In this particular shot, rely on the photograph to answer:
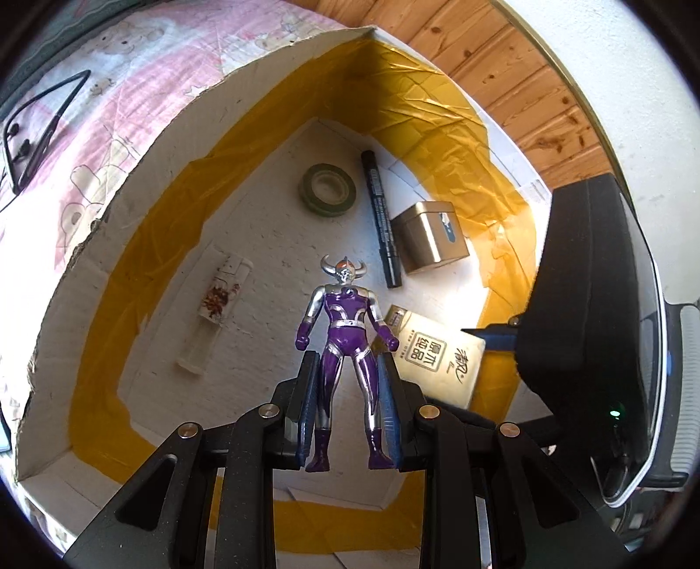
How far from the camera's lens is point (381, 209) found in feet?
0.732

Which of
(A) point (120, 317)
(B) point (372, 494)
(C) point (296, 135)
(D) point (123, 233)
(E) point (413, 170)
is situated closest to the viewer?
(D) point (123, 233)

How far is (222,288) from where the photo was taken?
15.7cm

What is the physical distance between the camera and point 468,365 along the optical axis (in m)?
0.159

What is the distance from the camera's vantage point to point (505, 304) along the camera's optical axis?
200 millimetres

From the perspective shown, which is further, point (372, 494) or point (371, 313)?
point (372, 494)

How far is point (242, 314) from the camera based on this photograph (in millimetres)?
167

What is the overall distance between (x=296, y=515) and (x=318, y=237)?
19.5 centimetres

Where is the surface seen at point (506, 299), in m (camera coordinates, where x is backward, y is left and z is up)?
(-0.202, -0.137, -0.008)

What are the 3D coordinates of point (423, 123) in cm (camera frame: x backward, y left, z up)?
(-19.3, -6.6, 14.2)

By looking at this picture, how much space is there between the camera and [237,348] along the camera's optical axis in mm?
161

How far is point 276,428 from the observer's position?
0.073 meters

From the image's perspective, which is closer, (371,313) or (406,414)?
(406,414)

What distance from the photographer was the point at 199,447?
58 millimetres

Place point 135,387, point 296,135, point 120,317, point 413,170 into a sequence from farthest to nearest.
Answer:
point 413,170, point 296,135, point 135,387, point 120,317

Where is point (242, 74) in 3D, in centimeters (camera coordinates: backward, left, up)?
(-7.2, 3.9, 8.1)

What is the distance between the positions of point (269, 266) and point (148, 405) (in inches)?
4.97

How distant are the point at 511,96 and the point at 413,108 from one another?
32.4 centimetres

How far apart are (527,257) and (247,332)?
0.233 metres

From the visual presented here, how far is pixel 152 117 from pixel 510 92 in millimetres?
516

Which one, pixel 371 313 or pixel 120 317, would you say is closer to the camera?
pixel 120 317

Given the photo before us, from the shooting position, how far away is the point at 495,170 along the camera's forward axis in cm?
19.9

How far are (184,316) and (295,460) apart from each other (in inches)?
4.90
